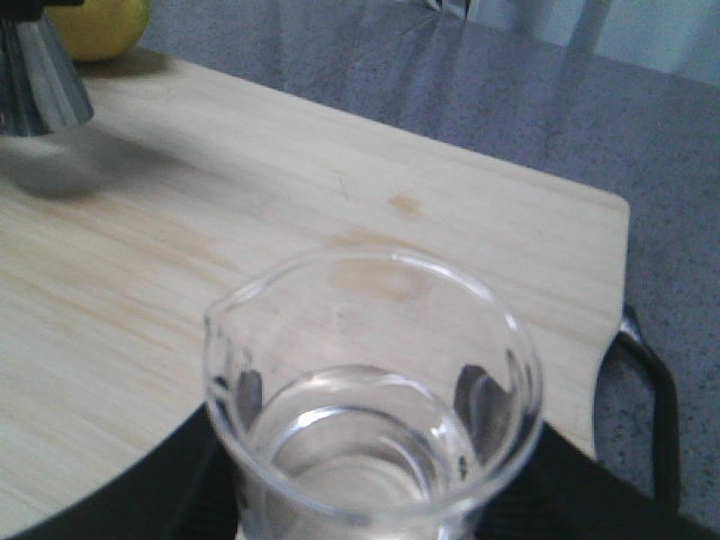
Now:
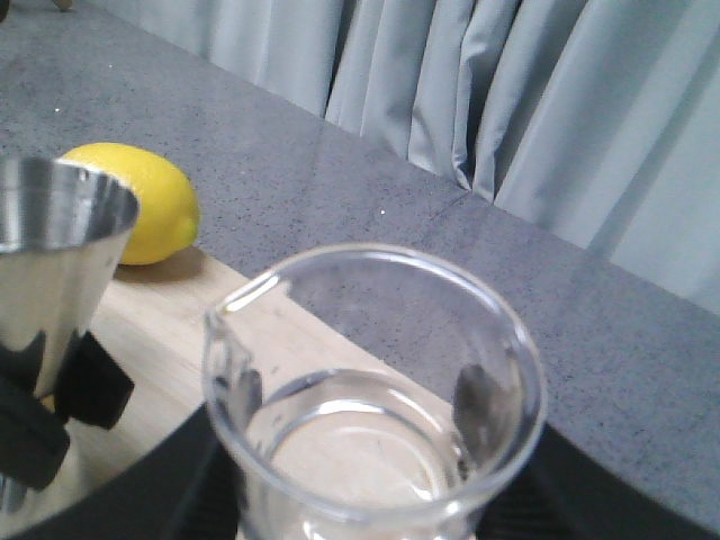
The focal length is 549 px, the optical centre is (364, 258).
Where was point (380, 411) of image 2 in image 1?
moved
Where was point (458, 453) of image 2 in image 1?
moved
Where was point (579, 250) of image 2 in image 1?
[560, 47]
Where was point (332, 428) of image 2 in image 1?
moved
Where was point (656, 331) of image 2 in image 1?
[643, 99]
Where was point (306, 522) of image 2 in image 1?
moved
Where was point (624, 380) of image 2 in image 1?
[613, 134]
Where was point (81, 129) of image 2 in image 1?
out of view
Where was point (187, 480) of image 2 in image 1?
on the gripper
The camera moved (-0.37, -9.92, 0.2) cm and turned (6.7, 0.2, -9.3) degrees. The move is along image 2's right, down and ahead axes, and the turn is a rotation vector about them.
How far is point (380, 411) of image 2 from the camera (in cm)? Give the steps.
Match in image 1: it moved, so can't triangulate
Depth by eye ≈ 12.1 cm
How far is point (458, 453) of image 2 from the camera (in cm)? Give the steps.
Match in image 1: it moved, so can't triangulate
Depth by eye ≈ 11.0 cm
